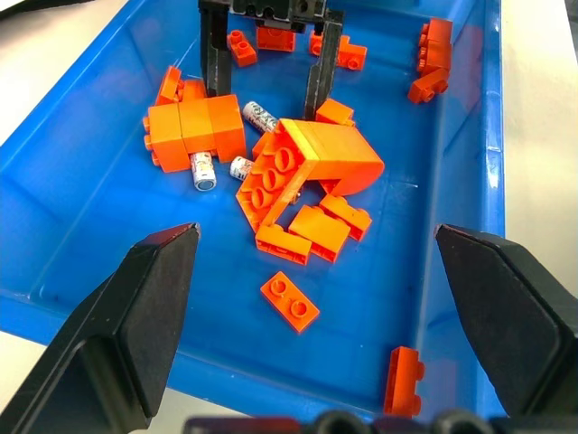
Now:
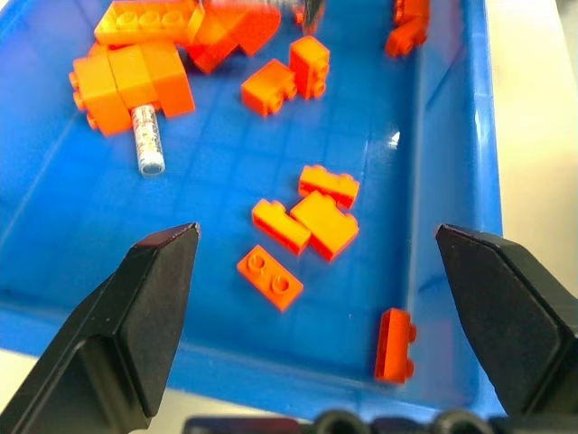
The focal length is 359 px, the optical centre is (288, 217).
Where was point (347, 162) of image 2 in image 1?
[367, 200]
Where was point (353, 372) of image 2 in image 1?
[362, 400]
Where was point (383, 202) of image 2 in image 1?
[399, 240]
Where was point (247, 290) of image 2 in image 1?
[267, 315]
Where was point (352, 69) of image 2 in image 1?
[376, 114]
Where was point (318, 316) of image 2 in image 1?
[331, 344]
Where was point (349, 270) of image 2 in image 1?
[363, 303]
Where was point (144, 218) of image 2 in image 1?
hidden
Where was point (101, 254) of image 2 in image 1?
hidden
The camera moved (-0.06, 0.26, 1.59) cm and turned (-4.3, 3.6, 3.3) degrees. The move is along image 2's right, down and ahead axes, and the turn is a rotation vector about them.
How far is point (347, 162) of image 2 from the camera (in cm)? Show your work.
Same point in image 1: (367, 200)
Lens distortion: small
With the camera's turn undone = (367, 200) rotated by (4.3, -3.6, -3.3) degrees = (342, 169)
Disparity in y = 169 - 162 = 7 px, too small to triangulate
Estimated depth ≈ 20.2 cm
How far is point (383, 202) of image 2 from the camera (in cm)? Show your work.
Same point in image 1: (399, 240)
Lens distortion: small
With the camera's turn undone = (399, 240) rotated by (4.3, -3.6, -3.3) degrees = (375, 207)
Disparity in x = 375 - 383 = -8 px, too small to triangulate
Estimated depth ≈ 19.2 cm
